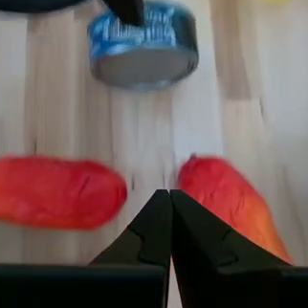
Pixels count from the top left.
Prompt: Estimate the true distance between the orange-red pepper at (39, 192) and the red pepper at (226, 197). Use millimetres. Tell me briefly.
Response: Straight line: 129 mm.

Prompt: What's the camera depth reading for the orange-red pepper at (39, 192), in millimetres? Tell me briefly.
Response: Roughly 210 mm.

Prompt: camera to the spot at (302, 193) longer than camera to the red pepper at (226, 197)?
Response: yes

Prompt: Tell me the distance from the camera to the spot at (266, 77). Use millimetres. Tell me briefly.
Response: Its depth is about 294 mm.

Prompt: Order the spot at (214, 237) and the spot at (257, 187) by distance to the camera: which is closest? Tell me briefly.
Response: It's the spot at (214, 237).

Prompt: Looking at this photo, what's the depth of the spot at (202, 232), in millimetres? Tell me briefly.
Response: Around 73 mm.

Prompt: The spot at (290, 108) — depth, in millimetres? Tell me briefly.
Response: Roughly 291 mm.

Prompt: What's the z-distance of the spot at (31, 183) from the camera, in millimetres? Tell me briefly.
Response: Its depth is about 210 mm.

